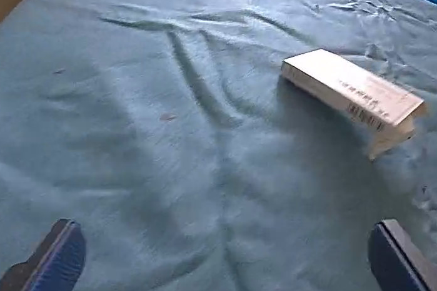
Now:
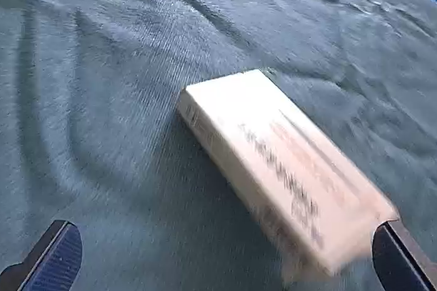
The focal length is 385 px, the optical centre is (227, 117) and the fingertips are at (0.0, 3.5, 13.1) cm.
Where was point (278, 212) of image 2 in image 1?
[358, 106]
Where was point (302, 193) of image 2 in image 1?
[368, 96]
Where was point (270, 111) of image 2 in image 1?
[336, 65]
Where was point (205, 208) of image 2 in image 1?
[313, 121]
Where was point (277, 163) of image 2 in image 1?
[349, 86]
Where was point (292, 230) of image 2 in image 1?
[368, 112]
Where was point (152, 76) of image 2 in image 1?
[260, 60]
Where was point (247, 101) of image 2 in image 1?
[322, 61]
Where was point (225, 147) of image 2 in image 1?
[317, 83]
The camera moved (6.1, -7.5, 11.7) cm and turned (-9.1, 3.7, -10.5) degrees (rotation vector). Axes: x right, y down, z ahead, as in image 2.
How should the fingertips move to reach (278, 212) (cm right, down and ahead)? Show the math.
In image 1: (358, 106)
Lens distortion: small
Without the rotation = (358, 106) rotated by (9.1, -3.7, 10.5) degrees = (338, 67)
Disparity in y = 67 - 212 = -145 px
Pixels from centre = 67 - 117 = -50 px
Depth = (focal length * move down - pixels from centre * move ahead) / disparity = (385 * (-7.5) - (-50) * 11.7) / (-145) = (-2887.5 - (-585)) / (-145) = -2302.5 / (-145) = 15.9 cm
Right of the camera = (x - centre x) * depth / focal length = (278 - 227) * 15.9 / 385 = 2.1 cm
Down from the camera = (y - centre y) * depth / focal length = (212 - 117) * 15.9 / 385 = 3.9 cm
From the fingertips = (right, down, depth) - fingertips = (2.1, 3.9, 15.9) - (0.0, 3.5, 13.1) = (2.1, 0.4, 2.8) cm
Between the fingers? no
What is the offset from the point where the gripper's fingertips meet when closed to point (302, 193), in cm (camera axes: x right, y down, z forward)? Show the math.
In image 1: (368, 96)
Lens distortion: small
Without the rotation = (368, 96) rotated by (9.1, -3.7, 10.5) degrees = (350, 59)
Disparity in y = 59 - 193 = -134 px
Pixels from centre = 59 - 117 = -58 px
Depth = (focal length * move down - pixels from centre * move ahead) / disparity = (385 * (-7.5) - (-58) * 11.7) / (-134) = (-2887.5 - (-678.6)) / (-134) = -2208.9 / (-134) = 16.5 cm
Right of the camera = (x - centre x) * depth / focal length = (302 - 227) * 16.5 / 385 = 3.2 cm
Down from the camera = (y - centre y) * depth / focal length = (193 - 117) * 16.5 / 385 = 3.3 cm
From the fingertips = (right, down, depth) - fingertips = (3.2, 3.3, 16.5) - (0.0, 3.5, 13.1) = (3.2, -0.2, 3.4) cm
Between the fingers? no
